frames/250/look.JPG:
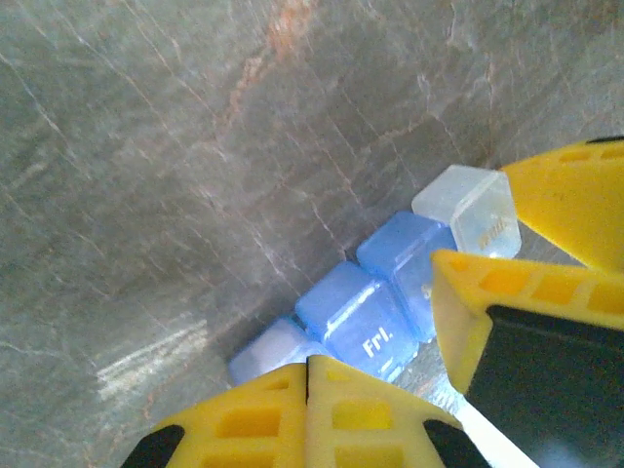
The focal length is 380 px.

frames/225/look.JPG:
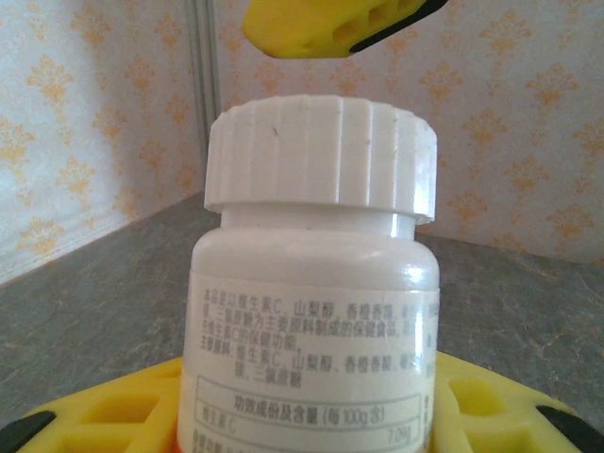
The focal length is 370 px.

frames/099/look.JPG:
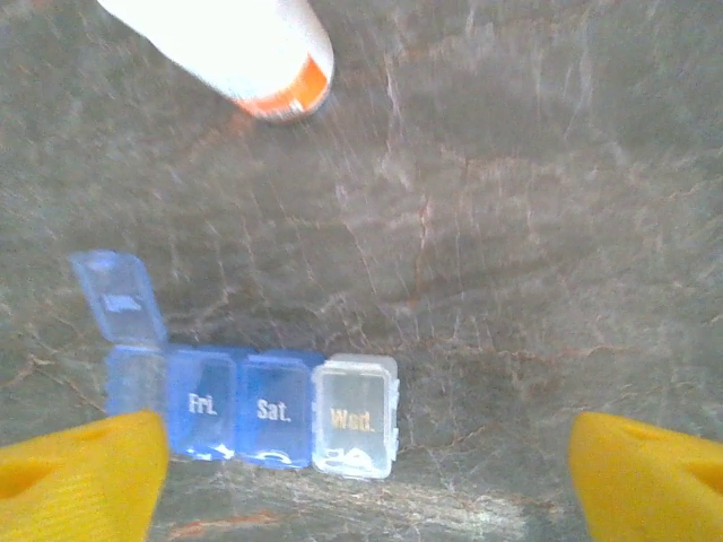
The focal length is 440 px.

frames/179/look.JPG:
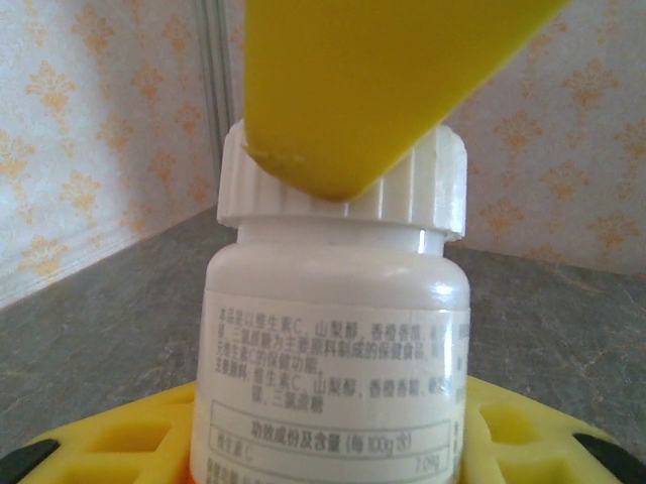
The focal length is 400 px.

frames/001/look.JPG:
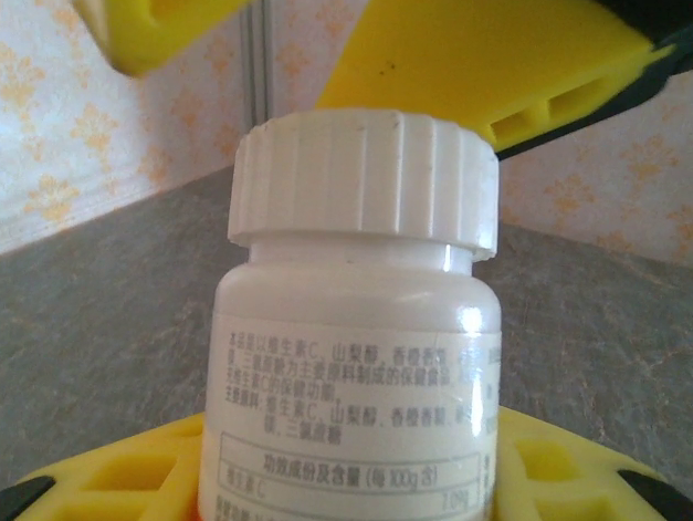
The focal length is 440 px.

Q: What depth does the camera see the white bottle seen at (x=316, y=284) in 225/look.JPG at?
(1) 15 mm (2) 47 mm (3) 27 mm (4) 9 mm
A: 2
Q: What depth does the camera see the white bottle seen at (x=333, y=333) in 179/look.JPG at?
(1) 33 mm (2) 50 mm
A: 2
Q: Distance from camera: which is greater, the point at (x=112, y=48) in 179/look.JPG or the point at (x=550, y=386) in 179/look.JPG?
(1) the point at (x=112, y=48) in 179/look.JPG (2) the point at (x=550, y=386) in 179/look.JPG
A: 1
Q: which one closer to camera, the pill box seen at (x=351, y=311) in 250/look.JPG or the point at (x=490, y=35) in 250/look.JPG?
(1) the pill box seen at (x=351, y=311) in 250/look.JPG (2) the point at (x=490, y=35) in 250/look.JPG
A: 1
